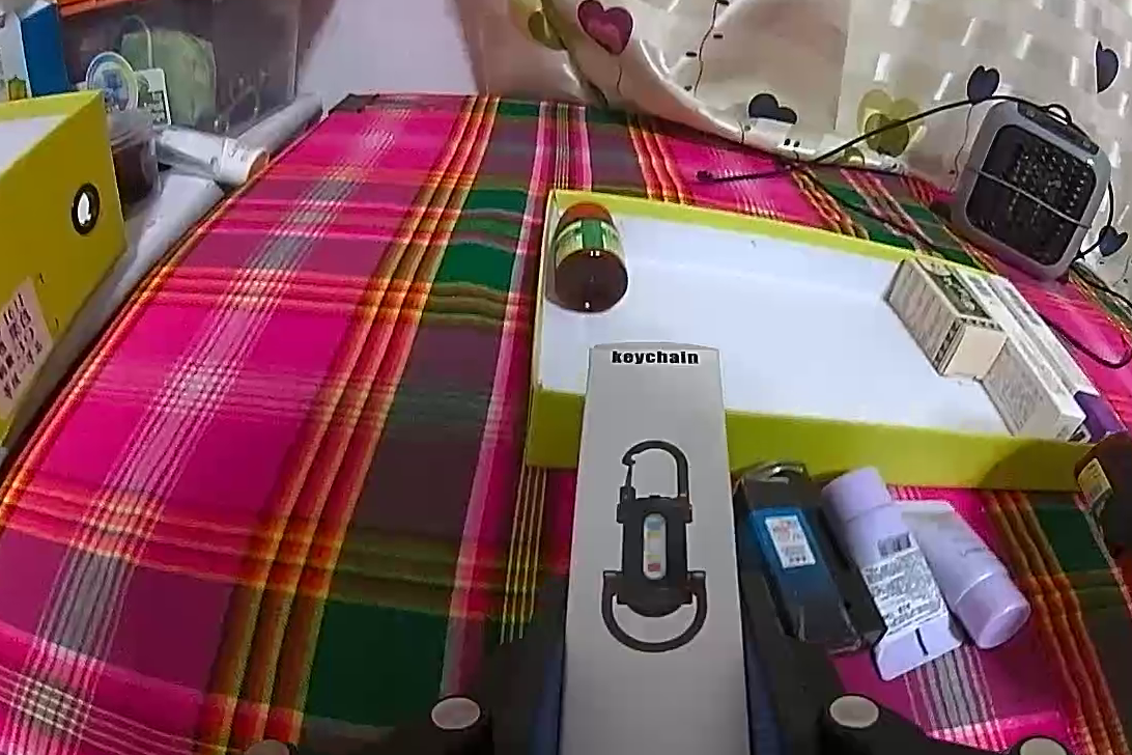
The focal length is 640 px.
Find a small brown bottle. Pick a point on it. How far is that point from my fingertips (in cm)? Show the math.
Where the fingertips would meet: pixel (651, 590), depth: about 13.1 cm
Small brown bottle: pixel (589, 252), depth: about 25.9 cm
Forward = object depth - fingertip depth = 25.9 - 13.1 = 12.8 cm
Right of the fingertips: about -2.6 cm
Down from the fingertips: about -10.7 cm
Total distance = sqrt(forward^2 + right^2 + down^2) = sqrt(12.8^2 + (-2.6)^2 + (-10.7)^2) = 16.9 cm
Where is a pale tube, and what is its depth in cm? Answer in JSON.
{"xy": [972, 579], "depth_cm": 18.8}
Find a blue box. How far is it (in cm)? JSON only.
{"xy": [791, 558], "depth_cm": 15.9}
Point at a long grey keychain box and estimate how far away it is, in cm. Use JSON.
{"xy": [656, 579], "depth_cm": 10.8}
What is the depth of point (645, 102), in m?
0.464
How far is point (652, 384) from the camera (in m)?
0.137
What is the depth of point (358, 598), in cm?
16.4
